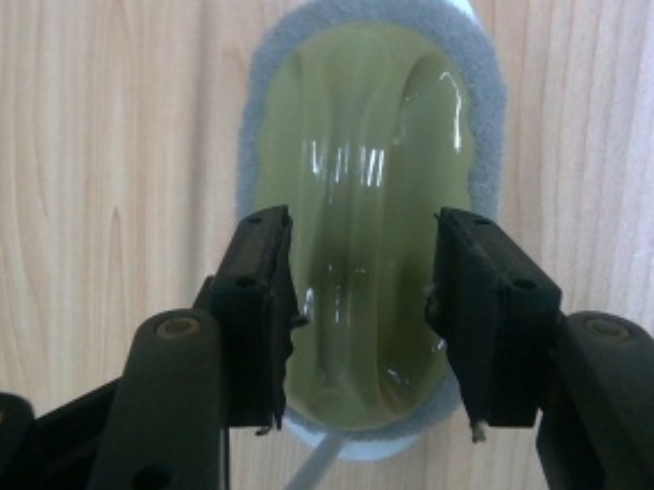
[INFO] depth difference (pixel <35, 291> farther than pixel <280, 436>): 4.2 centimeters.
[INFO] estimated 3D distance, pixel <12, 386> to pixel <546, 325>: 30.4 centimeters.
[INFO] sensor-to-pixel <539, 96> distance: 16.4 centimeters.
[INFO] pixel <241, 80> minus pixel <546, 325> depth: 12.6 centimeters.
[INFO] range to pixel <12, 386>: 28.0 centimeters.
